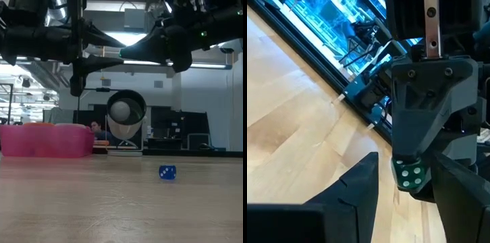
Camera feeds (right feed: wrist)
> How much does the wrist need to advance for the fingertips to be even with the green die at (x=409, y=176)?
1.0 cm
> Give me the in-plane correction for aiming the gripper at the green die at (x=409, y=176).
right 0.5 cm, down 1.5 cm
